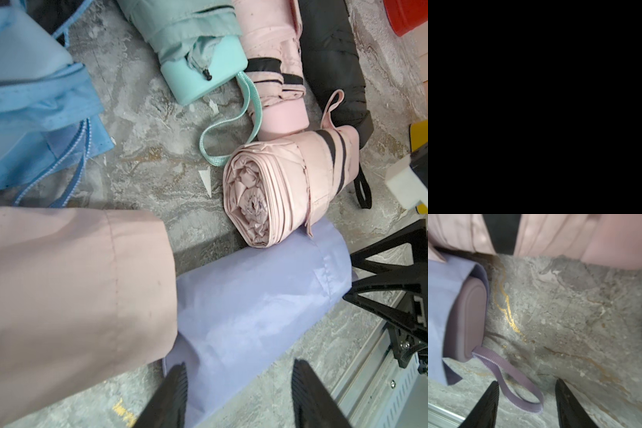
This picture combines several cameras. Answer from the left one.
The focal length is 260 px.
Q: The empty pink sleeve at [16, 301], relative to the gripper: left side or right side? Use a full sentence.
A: The lateral correction needed for the empty pink sleeve at [16, 301] is to the left.
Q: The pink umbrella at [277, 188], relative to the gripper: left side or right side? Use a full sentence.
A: The lateral correction needed for the pink umbrella at [277, 188] is to the right.
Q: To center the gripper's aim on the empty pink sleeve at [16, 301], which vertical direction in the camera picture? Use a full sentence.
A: To point right at the empty pink sleeve at [16, 301], the image-frame shift for the gripper is up.
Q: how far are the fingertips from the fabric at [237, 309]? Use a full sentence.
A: Distance from the claw tips to the fabric at [237, 309] is estimated at 51 mm.
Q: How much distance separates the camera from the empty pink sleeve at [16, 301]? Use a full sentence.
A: From the look of it, the empty pink sleeve at [16, 301] is 91 mm from the camera.
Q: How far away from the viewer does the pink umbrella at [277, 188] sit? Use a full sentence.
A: The camera sees the pink umbrella at [277, 188] at a depth of 160 mm.
